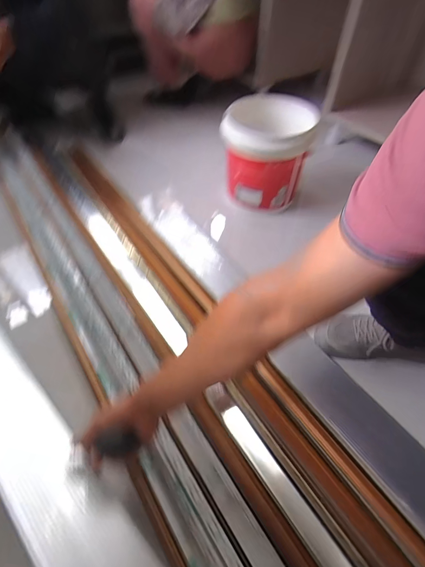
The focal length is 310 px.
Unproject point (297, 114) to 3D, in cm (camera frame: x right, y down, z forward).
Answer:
(26.1, -51.7, 94.1)

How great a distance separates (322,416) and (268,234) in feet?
2.054

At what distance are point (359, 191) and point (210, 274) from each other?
562mm

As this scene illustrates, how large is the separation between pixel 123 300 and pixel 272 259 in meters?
0.602

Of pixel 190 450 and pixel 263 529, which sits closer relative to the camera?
pixel 263 529

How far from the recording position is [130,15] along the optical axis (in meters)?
1.205

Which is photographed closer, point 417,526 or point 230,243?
point 417,526

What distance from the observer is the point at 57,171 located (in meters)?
1.073

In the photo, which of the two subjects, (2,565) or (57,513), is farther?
(2,565)

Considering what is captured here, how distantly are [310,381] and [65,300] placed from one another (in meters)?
0.579

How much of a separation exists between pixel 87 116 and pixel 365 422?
1476 mm

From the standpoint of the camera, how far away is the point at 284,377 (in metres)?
0.630

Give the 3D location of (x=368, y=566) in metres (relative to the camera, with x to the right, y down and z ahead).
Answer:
(0.233, 0.423, 0.462)

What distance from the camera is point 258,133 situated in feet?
2.565

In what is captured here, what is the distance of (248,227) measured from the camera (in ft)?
3.444

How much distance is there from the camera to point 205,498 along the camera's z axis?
488 millimetres

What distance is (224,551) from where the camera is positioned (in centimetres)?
45.1

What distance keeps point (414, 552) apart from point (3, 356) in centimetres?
79.2

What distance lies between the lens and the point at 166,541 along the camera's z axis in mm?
474

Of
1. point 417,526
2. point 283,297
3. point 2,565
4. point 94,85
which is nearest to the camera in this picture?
point 283,297

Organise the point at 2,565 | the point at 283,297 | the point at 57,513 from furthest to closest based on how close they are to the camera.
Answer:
1. the point at 2,565
2. the point at 57,513
3. the point at 283,297

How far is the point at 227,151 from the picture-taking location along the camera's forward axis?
86.2cm

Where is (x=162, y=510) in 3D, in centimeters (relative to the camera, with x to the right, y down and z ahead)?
(-8.0, 36.4, 49.3)
